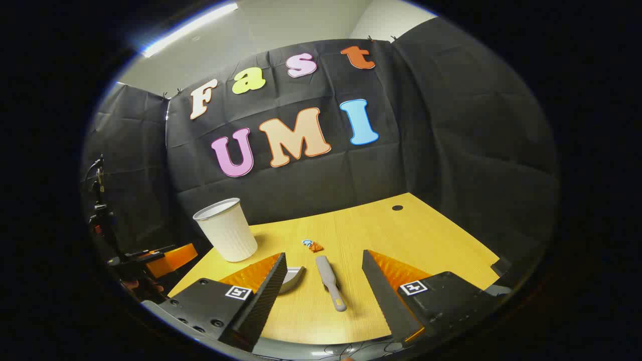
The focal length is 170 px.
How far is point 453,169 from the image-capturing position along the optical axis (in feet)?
2.853

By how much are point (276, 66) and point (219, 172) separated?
100.6 cm

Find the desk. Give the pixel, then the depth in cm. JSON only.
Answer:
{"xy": [401, 236], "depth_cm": 54.0}

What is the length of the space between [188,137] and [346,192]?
1350mm

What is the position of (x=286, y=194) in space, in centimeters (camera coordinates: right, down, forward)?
(-23.5, 7.8, 105.8)

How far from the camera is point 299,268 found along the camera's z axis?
0.464 metres

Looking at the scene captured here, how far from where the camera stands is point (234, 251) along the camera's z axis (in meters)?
0.555

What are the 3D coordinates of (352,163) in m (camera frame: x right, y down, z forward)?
(0.201, -0.155, 1.045)

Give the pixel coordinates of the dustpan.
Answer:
[293, 278]

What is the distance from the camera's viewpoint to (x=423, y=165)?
3.480 feet

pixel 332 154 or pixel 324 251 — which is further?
pixel 332 154

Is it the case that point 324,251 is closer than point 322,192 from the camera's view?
Yes

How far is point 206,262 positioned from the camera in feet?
1.880

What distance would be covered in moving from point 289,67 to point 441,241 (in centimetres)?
146.7

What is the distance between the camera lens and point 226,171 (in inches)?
39.85

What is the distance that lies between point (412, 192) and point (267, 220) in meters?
1.103

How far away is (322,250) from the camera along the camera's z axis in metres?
0.584

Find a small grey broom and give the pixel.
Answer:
[331,282]

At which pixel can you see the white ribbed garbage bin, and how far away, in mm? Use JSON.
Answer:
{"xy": [226, 229], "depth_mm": 542}

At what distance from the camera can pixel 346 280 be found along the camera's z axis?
0.397 m
